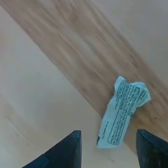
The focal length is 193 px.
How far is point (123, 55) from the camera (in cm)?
12.8
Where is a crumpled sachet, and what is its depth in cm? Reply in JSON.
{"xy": [123, 112], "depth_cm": 12.4}
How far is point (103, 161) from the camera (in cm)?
13.9
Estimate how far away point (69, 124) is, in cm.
13.7
